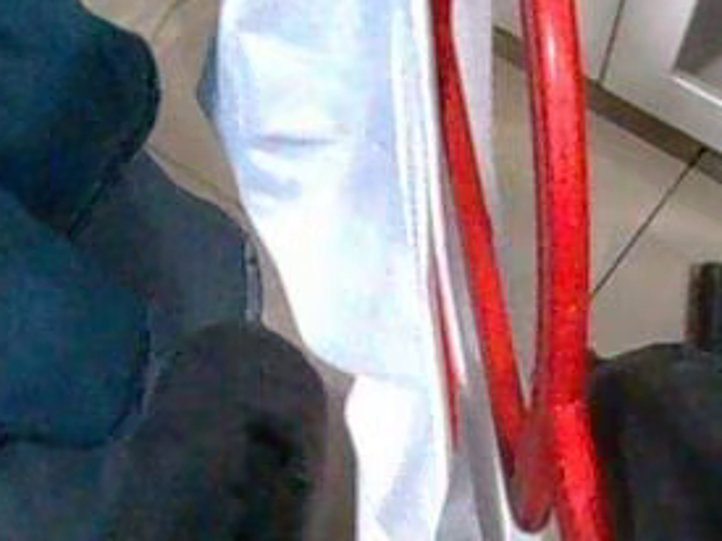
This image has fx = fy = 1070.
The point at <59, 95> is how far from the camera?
Around 37.0 centimetres.

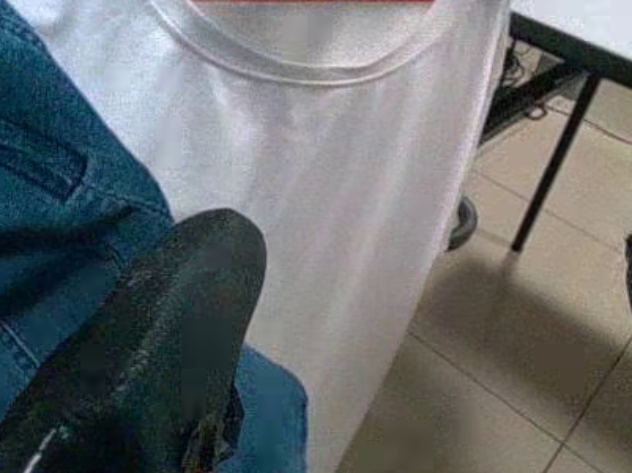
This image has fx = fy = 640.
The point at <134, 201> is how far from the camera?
Around 24.0 centimetres.

